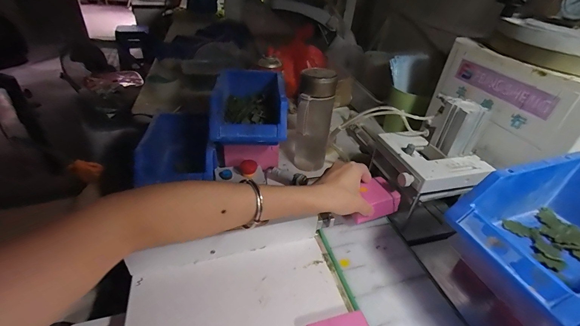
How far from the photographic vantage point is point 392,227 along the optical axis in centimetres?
45.0

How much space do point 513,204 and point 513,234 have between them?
3.3 cm

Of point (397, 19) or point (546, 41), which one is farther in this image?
point (397, 19)

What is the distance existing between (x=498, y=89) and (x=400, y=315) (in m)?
0.355

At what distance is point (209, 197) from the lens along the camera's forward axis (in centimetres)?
28.1

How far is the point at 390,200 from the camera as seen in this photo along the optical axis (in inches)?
16.58

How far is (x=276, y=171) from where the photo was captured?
1.691 feet

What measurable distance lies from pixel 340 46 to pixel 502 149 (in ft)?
1.941

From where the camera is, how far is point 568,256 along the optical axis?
294mm

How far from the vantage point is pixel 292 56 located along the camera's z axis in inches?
29.45

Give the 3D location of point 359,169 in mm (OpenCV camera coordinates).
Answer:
(94, 9, 385)

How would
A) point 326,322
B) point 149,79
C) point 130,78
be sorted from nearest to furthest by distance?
point 326,322 < point 149,79 < point 130,78

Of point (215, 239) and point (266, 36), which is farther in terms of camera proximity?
point (266, 36)

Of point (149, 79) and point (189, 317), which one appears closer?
point (189, 317)

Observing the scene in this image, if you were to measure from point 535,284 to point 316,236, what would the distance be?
0.257 m

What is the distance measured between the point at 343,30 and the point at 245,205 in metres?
0.828

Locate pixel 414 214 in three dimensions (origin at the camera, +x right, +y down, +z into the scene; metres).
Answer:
(0.209, 0.087, 0.478)

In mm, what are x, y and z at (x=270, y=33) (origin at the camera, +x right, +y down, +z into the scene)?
(-68, -463, 1021)

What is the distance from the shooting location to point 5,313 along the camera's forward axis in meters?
0.176

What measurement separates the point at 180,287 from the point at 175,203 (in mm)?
156

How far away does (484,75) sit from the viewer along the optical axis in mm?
450

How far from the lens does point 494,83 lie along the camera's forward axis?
1.425 feet

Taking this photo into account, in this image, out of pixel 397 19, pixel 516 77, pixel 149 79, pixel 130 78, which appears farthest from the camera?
pixel 130 78
